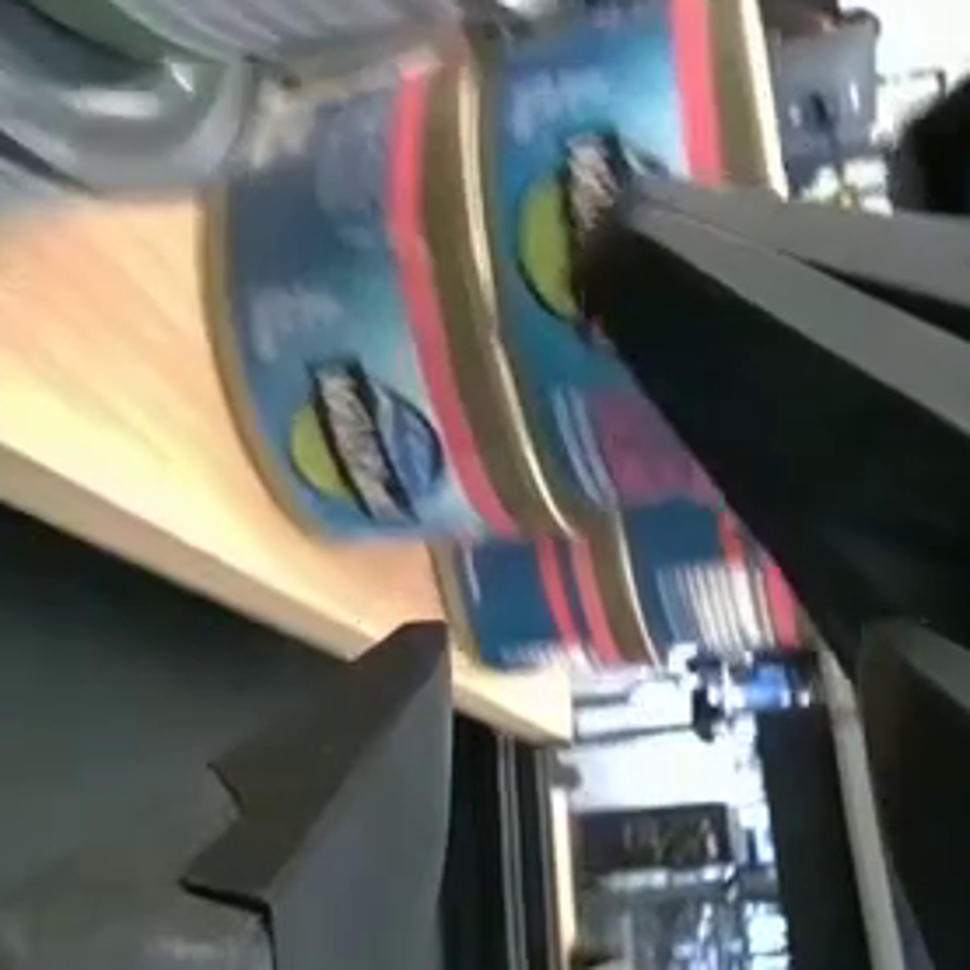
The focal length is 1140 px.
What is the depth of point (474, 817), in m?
0.375
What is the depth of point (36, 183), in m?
0.085
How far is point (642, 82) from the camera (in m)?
0.154
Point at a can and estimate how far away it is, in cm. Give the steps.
Pixel: (376, 418)
Edge pixels: (318, 105), (407, 538)
Apparent size = sqrt((407 - 318)^2 + (538 - 105)^2) = 442 px
Physical size ≈ 6.8 cm
Depth = focal length * physical size / apparent size = 1140 * 6.8 / 442 = 17.5 cm
